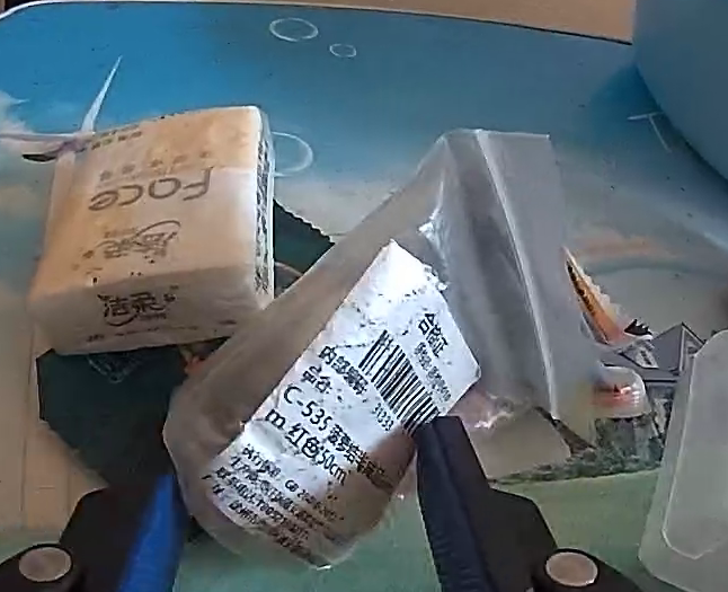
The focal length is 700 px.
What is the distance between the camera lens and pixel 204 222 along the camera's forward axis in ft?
0.435

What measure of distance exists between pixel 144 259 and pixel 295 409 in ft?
0.155

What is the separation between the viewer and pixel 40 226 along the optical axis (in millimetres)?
168

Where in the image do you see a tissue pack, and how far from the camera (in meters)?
(153, 235), 0.131 meters

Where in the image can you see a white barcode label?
(345,392)

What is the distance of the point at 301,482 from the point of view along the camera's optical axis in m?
0.104

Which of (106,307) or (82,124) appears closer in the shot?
(106,307)

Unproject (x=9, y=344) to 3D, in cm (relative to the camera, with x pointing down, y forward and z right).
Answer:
(1.2, 14.3, -8.0)

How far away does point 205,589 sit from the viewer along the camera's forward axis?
120mm

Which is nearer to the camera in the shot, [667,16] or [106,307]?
[106,307]

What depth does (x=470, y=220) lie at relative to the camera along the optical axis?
11.4 centimetres

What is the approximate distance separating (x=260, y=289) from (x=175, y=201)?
27 mm

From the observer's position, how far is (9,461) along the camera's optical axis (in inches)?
4.95

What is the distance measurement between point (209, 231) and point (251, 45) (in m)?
0.140

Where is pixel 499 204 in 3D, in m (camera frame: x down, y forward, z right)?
(-0.015, 0.112, 0.022)

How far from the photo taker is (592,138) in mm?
251

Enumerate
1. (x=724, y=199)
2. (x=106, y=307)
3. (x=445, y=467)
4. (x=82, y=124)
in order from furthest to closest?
(x=724, y=199) → (x=82, y=124) → (x=106, y=307) → (x=445, y=467)

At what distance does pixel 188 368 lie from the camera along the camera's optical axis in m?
0.141

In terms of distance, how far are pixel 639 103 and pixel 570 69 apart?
0.034 meters
